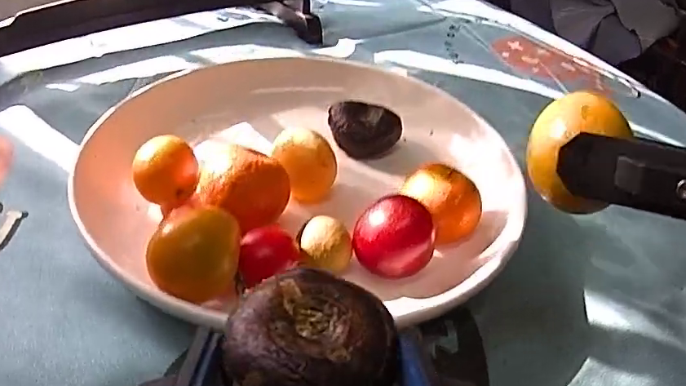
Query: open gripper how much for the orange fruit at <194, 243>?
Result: 3.8 centimetres
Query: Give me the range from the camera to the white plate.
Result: 36.3 centimetres
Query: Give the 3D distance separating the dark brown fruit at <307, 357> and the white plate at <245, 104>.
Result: 28.5 centimetres
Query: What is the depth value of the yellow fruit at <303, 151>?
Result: 27.0 centimetres
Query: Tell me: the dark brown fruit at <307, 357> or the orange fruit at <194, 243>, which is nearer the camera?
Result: the dark brown fruit
